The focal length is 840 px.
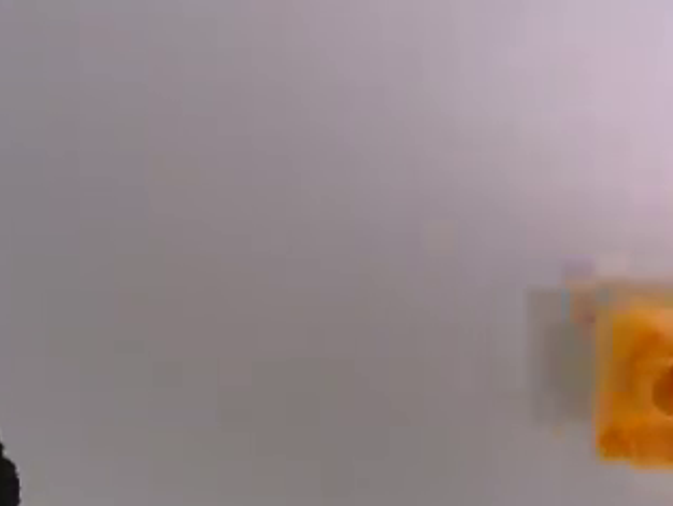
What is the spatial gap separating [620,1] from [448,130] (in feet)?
0.155

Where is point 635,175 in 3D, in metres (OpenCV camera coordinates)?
(0.067, -0.017, 0.183)

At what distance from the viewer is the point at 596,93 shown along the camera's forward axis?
180mm

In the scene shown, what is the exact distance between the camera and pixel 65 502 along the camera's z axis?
21.0 cm

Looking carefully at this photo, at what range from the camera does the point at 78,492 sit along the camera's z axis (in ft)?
0.687

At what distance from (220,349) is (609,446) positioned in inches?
3.48

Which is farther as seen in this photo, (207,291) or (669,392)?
(207,291)

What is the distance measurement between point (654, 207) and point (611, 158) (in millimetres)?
15

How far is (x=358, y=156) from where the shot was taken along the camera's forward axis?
18.7 centimetres

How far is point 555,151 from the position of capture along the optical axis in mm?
183

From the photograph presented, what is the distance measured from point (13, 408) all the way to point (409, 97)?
117 mm

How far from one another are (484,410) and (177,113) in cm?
9.7

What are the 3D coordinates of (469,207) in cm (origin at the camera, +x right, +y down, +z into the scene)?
(3.0, -1.0, 18.8)

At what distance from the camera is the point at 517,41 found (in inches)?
7.05

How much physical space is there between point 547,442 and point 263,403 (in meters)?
0.066

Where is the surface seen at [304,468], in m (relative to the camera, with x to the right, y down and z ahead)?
(-0.007, 0.050, 0.203)

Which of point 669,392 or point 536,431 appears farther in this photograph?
point 536,431

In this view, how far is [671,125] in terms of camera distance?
18.0cm

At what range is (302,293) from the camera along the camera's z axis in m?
0.195

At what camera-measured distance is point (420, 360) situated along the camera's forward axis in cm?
19.6
